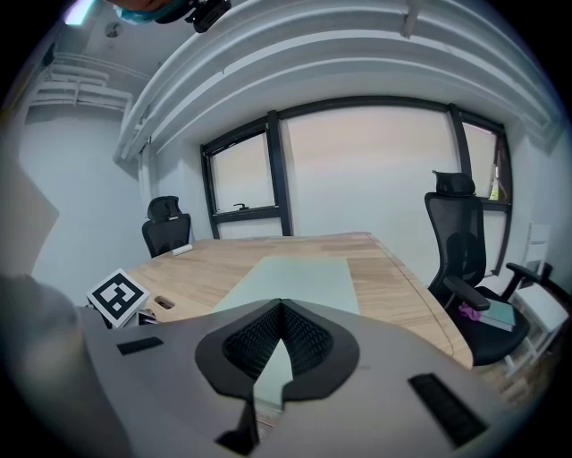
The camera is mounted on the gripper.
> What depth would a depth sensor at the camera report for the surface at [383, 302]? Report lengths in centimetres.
roughly 22.0 centimeters
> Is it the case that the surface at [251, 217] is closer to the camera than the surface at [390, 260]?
no
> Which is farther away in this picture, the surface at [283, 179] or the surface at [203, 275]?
the surface at [283, 179]
